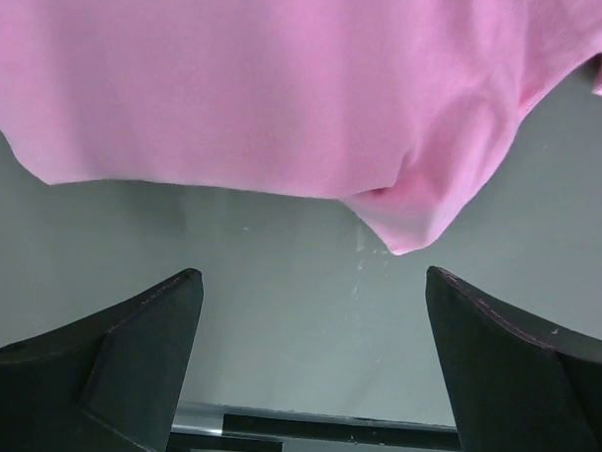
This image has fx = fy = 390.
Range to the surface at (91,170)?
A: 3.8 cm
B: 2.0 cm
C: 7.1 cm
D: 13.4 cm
D: 13.4 cm
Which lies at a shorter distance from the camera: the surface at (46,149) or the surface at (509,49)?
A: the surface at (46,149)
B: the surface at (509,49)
B: the surface at (509,49)
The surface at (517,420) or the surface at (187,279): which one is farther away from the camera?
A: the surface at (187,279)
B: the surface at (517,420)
A: the surface at (187,279)
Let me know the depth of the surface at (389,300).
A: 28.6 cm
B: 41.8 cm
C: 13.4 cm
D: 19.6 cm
D: 19.6 cm
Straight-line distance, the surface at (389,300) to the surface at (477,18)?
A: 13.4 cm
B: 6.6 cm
A: 13.4 cm
